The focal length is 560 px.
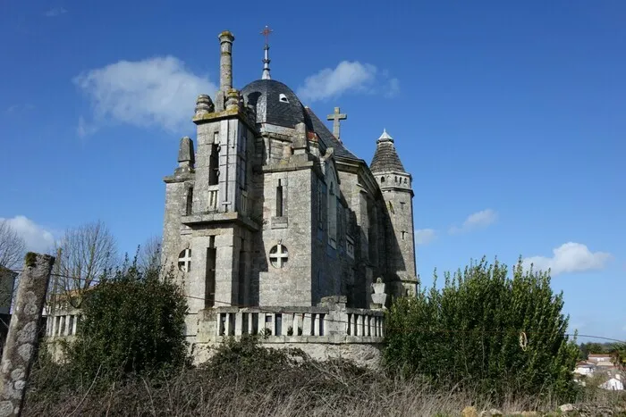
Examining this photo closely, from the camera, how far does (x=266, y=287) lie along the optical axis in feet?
54.5

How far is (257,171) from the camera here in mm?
17859

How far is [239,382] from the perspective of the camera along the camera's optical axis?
10.5m

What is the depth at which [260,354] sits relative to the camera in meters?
11.9

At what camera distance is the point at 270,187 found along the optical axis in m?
17.6

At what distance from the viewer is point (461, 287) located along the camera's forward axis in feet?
48.8

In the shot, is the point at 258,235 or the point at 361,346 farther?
the point at 258,235

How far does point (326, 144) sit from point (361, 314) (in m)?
12.3

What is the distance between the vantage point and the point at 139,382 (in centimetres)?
1092

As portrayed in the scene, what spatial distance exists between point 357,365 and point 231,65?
429 inches

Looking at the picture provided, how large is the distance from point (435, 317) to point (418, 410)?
4190mm

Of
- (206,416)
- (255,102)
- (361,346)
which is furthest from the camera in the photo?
(255,102)

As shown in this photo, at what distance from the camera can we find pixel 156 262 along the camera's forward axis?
23.7 meters

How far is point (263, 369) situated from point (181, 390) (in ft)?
6.88

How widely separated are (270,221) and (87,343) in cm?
695

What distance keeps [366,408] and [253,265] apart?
7.93 metres

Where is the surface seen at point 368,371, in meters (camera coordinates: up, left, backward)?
(-3.67, -1.25, -12.47)

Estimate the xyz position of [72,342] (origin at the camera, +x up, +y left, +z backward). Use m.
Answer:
(-3.03, 5.42, -12.54)

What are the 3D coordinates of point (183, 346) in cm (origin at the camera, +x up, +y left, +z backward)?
(-315, 296, -1272)

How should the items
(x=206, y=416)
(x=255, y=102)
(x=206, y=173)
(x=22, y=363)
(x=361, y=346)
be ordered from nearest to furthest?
(x=22, y=363), (x=206, y=416), (x=361, y=346), (x=206, y=173), (x=255, y=102)

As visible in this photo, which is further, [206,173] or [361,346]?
[206,173]

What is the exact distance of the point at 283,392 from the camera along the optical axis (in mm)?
10133

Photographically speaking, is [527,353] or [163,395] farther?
[527,353]
